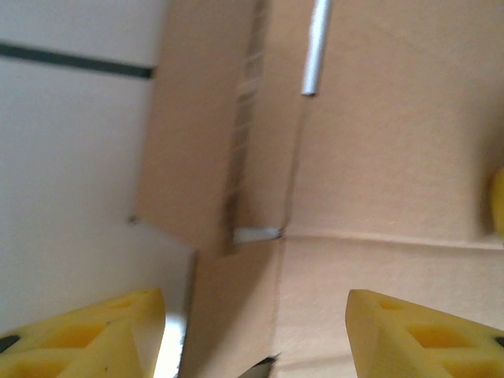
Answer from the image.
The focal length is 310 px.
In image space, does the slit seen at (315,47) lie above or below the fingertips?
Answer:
In the picture, the slit seen at (315,47) is above the fingertips.
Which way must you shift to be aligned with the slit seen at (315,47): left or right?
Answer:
Should be right.
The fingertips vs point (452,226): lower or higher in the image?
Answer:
In the image, the fingertips appear lower than point (452,226).
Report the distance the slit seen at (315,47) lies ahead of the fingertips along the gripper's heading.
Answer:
60mm.
